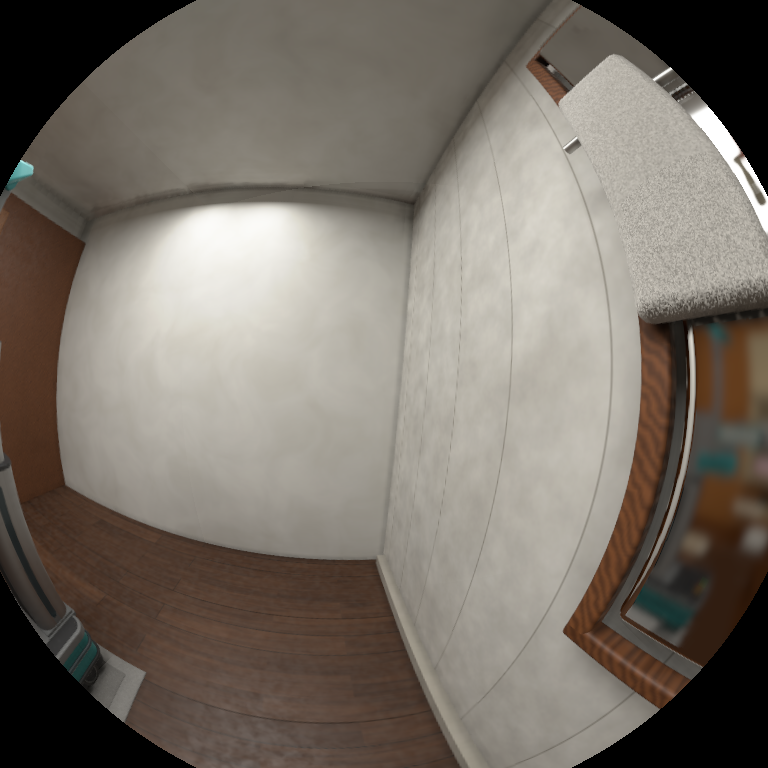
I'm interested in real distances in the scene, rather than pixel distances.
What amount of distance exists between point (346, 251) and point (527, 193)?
1286 millimetres

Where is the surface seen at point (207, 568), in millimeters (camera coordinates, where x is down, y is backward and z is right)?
(1187, -1074, -1135)

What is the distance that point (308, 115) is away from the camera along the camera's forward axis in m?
0.807

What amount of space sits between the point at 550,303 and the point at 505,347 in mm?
191

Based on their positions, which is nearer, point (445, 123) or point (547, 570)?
point (547, 570)

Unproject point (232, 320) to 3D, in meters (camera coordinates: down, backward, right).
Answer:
(-0.402, -1.402, -0.958)

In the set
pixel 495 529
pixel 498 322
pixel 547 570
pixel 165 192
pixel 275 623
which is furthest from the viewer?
pixel 165 192

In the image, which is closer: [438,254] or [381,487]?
[438,254]

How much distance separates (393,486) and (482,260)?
1369 mm

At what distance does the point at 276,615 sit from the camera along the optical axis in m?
0.891

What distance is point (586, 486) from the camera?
341 mm

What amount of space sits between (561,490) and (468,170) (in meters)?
1.230

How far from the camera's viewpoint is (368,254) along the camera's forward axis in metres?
1.585

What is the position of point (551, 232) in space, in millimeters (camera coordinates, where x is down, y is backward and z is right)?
(-360, -446, 398)

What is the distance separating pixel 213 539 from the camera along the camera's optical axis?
1343 millimetres

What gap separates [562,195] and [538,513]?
733 millimetres

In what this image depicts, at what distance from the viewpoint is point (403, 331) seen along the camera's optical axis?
5.364 feet

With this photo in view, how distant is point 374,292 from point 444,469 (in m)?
1.172

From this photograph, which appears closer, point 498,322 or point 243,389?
point 498,322

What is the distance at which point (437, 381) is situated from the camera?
3.548ft

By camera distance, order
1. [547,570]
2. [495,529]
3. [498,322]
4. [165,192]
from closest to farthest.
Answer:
1. [547,570]
2. [495,529]
3. [498,322]
4. [165,192]

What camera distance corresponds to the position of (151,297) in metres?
1.246

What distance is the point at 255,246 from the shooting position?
142.0 cm
